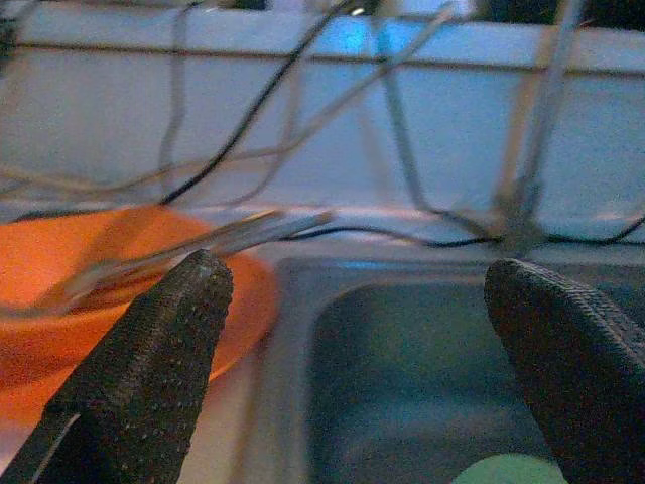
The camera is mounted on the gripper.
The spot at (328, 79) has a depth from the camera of 405 mm.
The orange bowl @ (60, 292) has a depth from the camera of 307 mm.
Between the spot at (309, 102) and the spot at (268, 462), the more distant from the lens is the spot at (309, 102).
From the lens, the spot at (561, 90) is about 432 mm away.
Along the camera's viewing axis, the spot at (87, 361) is 63 mm out.
